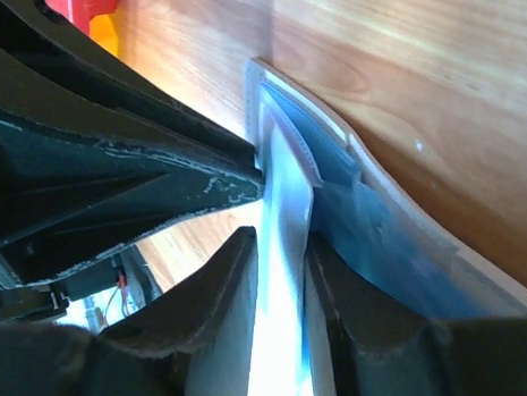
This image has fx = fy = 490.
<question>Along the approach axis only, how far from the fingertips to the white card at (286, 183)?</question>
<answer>0.011 meters</answer>
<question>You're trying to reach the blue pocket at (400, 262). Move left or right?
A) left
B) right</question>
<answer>B)</answer>
